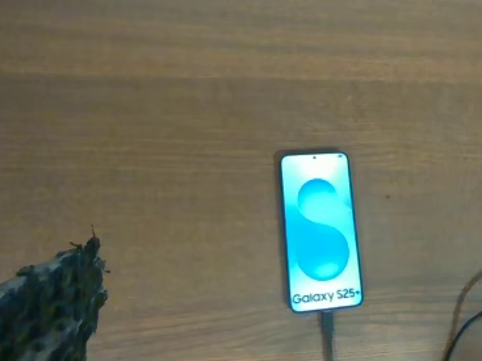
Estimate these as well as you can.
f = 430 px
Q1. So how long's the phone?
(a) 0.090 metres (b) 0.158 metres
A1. b

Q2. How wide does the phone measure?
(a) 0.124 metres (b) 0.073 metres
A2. b

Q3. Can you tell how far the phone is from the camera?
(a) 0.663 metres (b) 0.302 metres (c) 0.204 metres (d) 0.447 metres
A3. d

